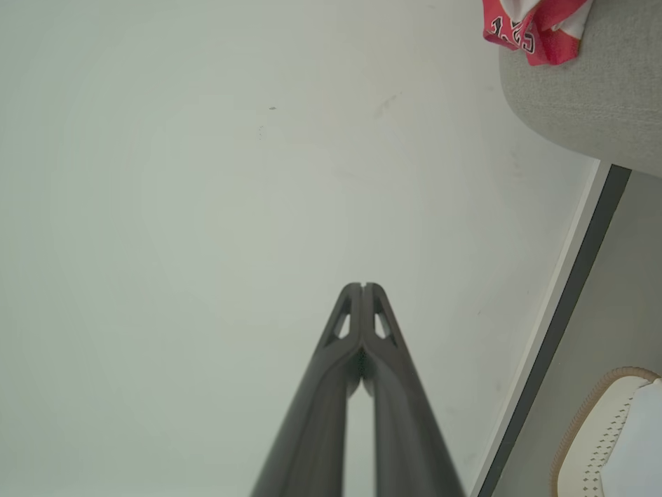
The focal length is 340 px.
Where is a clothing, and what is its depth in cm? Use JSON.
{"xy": [536, 20], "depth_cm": 22.0}
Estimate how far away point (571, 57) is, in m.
0.232
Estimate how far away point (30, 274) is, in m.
0.584
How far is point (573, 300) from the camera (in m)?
0.684
